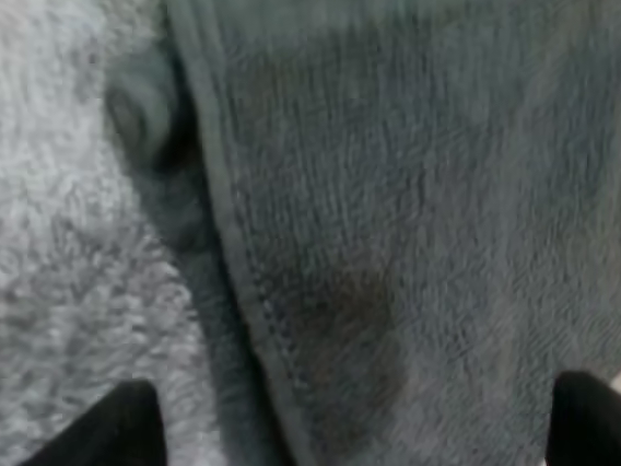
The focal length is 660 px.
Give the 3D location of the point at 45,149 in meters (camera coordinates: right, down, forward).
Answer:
(-0.035, -0.011, 0.089)

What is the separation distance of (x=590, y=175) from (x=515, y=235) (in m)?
0.062

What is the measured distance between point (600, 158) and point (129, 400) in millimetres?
170

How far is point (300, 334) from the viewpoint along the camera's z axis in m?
0.115

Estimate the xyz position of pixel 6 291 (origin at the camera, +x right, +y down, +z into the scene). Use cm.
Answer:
(-3.9, 0.8, 8.8)

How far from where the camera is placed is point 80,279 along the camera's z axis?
95 millimetres

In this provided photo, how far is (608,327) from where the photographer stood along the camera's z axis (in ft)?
0.756

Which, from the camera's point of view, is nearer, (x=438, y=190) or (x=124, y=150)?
(x=124, y=150)

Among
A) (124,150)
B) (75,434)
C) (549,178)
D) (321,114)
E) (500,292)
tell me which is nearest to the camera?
(75,434)

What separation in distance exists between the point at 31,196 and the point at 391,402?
0.080 m

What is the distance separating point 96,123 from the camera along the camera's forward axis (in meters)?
0.093

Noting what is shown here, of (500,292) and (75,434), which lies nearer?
(75,434)

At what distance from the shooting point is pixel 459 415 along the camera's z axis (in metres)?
0.151

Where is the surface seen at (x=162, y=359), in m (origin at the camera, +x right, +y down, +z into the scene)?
(-0.024, 0.020, 0.107)

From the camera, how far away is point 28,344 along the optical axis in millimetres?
91

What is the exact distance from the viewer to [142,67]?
97mm

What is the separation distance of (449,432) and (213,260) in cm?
7.4

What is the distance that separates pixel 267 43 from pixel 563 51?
0.355ft

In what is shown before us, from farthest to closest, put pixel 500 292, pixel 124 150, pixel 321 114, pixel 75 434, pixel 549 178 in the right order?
pixel 549 178
pixel 500 292
pixel 321 114
pixel 124 150
pixel 75 434

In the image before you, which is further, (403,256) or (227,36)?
(403,256)

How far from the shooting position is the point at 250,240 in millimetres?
106

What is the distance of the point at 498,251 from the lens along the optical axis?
154 mm

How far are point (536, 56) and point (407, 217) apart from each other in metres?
0.075
